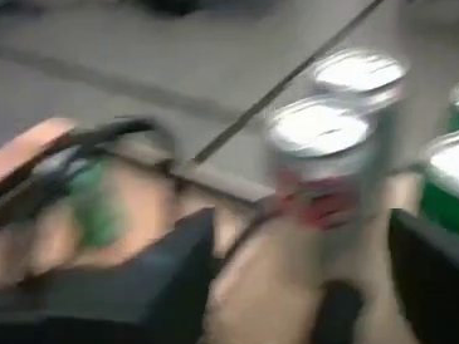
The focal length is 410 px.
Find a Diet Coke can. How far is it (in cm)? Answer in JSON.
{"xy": [318, 132], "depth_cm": 22.6}
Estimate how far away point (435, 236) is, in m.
0.085
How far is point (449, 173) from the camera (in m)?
0.191
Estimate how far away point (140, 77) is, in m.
2.607
